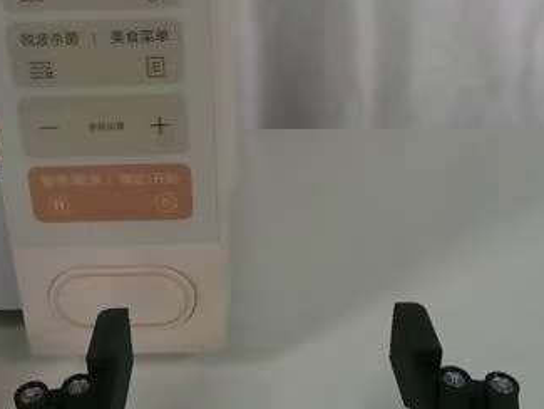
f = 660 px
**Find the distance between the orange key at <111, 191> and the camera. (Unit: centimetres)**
about 24.0 cm

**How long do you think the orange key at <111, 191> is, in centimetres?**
about 5.9 cm

